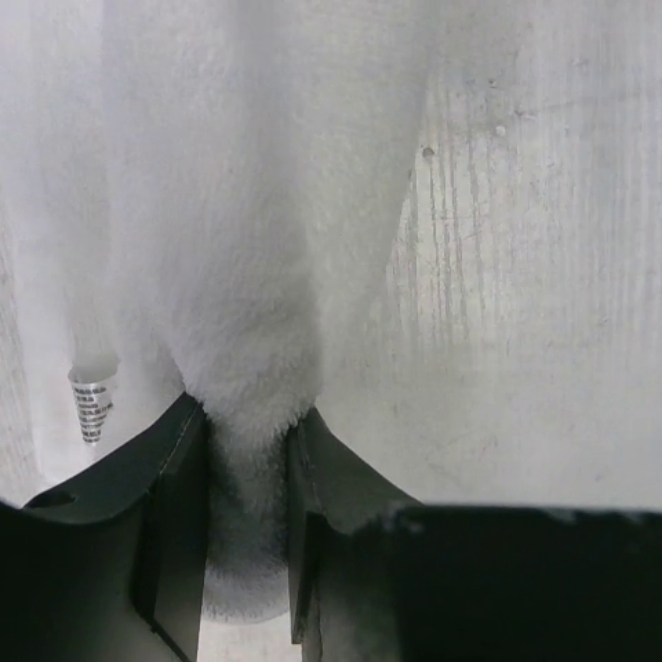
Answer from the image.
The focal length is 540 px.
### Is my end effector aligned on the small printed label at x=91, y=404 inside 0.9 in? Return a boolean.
False

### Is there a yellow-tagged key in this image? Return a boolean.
False

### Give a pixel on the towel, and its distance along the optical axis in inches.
x=243, y=207, 4.9 in

